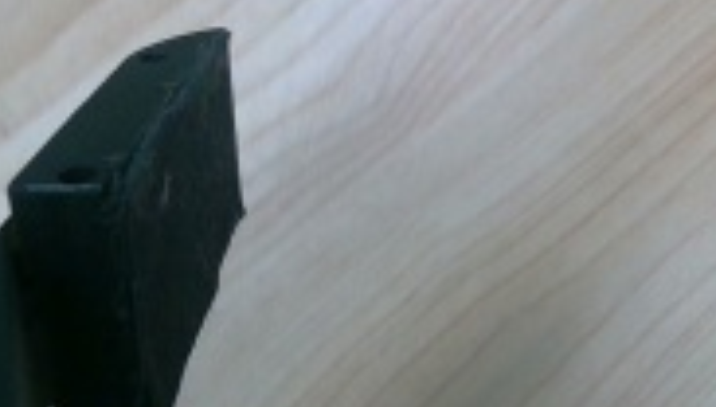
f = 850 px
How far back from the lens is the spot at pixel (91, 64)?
18.3 cm

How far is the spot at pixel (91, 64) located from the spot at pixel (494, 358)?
10.3 cm

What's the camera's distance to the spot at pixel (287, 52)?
17.9 cm

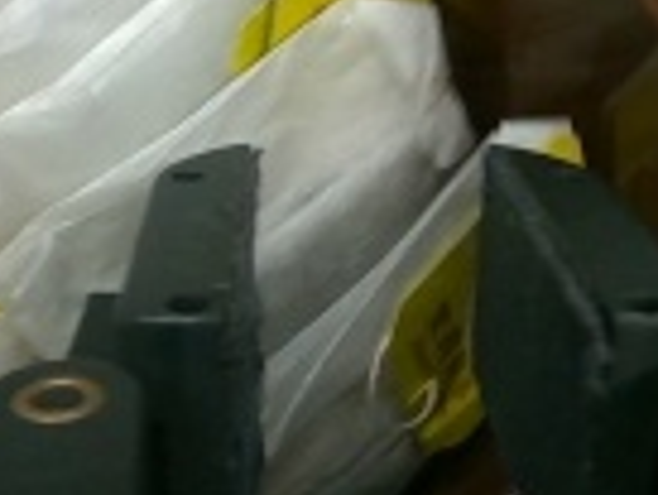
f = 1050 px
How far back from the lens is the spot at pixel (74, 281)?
10.2 cm

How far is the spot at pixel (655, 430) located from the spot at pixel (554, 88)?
4.9 cm

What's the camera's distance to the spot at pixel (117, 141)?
10.3 cm

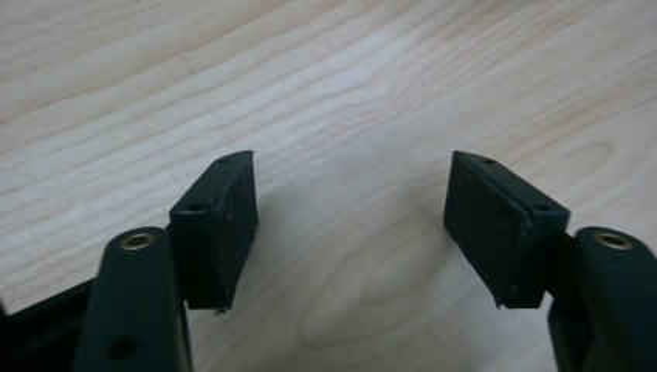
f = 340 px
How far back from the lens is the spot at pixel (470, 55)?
13.9 cm

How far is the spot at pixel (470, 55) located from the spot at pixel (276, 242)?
10.9 cm

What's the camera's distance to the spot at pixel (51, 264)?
10.4 cm

